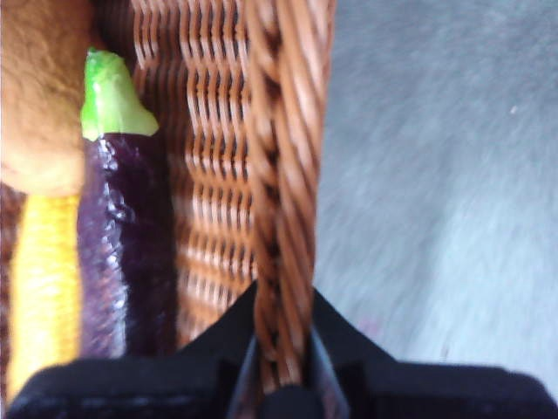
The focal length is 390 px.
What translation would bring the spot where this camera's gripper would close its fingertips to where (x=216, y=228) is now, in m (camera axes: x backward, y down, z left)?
(-0.033, -0.017, 0.029)

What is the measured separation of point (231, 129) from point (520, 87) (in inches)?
4.60

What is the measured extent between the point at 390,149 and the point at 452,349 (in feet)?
0.329

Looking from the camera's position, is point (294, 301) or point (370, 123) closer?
point (294, 301)

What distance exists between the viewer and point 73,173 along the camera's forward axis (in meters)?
0.170

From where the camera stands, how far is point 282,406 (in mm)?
68

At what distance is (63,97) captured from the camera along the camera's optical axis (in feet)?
0.540

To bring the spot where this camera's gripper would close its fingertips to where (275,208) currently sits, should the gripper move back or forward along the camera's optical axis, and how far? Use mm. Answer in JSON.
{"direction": "back", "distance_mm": 44}

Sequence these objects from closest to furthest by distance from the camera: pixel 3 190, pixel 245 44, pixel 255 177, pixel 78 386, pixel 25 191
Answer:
pixel 78 386, pixel 255 177, pixel 245 44, pixel 25 191, pixel 3 190

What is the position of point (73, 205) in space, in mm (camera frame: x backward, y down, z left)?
(-182, -1, 98)

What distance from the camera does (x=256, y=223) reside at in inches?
3.59

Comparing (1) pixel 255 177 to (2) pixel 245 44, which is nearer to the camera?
(1) pixel 255 177

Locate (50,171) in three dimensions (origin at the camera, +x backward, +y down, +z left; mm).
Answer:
(-166, -15, 99)

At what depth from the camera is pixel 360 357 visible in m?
0.082

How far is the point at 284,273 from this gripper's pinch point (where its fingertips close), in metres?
0.045

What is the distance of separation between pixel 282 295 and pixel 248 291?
25mm

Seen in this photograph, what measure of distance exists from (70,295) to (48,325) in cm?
1.7

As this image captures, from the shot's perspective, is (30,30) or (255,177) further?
(30,30)

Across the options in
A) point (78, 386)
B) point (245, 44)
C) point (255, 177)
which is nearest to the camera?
point (78, 386)

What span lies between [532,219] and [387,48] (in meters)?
0.095

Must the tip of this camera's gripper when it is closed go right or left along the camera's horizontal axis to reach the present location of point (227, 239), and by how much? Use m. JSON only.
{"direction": "left", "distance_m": 0.025}

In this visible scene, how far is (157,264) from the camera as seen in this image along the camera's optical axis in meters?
0.166

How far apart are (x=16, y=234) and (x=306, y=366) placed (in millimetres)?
179

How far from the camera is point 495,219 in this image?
6.75 inches

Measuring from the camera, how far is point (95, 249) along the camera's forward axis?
0.157 metres

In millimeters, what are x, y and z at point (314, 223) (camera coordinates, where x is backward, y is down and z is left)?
(-89, 3, -6)

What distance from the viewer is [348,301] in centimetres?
20.0
